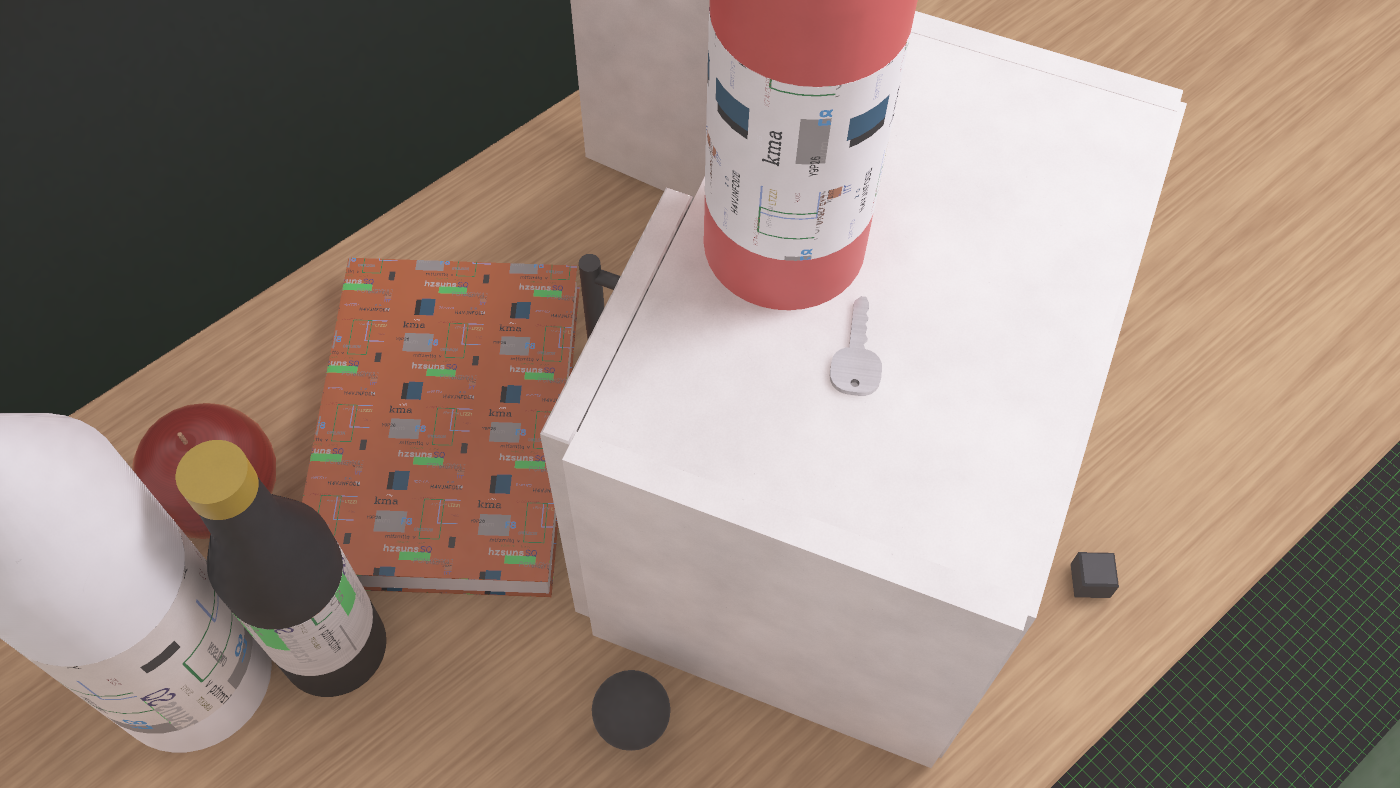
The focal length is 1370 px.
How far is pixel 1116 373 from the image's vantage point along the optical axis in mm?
873

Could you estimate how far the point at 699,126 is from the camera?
85.7cm

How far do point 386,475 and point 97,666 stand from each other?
219mm

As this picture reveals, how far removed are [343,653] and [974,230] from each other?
1.284 feet

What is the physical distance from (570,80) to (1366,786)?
1.055m

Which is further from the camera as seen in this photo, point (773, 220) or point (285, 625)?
point (285, 625)

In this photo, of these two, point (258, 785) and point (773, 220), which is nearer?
point (773, 220)

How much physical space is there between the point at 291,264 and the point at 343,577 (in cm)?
71.2

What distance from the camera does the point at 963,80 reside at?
689 millimetres

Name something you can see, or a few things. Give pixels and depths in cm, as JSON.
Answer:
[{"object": "book", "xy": [444, 424], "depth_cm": 82.1}, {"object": "ball", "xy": [631, 710], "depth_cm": 72.2}]

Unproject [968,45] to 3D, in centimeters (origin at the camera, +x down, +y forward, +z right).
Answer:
(-17.8, 69.9, 13.7)

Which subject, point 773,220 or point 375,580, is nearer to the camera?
point 773,220

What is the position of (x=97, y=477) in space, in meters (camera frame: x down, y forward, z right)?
(0.034, 0.561, -0.247)

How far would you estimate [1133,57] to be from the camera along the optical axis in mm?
1002

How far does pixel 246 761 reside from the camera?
2.456ft

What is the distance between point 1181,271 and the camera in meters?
0.911

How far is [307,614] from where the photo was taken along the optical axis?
2.175 feet

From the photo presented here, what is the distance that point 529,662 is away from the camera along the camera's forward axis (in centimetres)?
77.7
